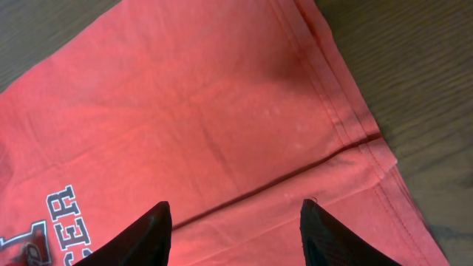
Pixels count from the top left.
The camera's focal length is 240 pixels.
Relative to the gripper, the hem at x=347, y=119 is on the right.
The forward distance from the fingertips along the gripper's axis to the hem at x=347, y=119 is 11.8 centimetres.
